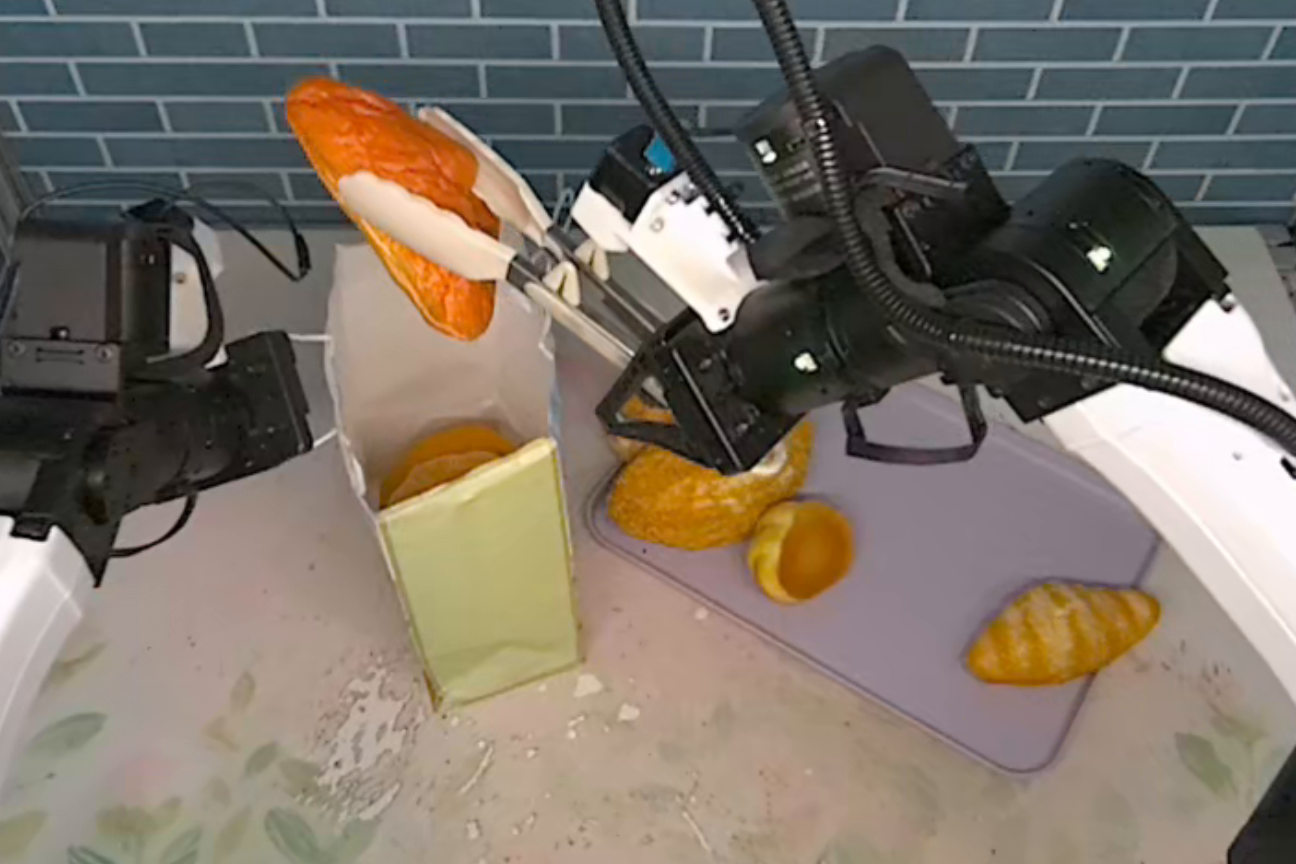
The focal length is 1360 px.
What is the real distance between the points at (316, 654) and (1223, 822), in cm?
63.0
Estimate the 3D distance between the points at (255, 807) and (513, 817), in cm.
17.4
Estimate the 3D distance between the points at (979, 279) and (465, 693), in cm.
60.3
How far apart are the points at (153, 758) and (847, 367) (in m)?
0.618
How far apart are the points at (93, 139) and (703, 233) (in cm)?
82.4
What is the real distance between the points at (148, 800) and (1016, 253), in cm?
72.3
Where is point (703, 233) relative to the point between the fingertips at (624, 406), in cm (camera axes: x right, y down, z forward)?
3.4, -7.8, -9.0
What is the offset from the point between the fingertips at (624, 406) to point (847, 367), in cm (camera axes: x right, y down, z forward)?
9.0, -2.0, -12.7
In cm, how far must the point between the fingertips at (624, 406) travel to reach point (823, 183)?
20.6
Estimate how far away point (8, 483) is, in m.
0.503
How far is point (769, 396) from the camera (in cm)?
57.8
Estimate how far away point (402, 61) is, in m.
1.144
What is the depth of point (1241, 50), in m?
1.137
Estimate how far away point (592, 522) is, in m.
1.035
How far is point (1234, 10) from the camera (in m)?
1.106
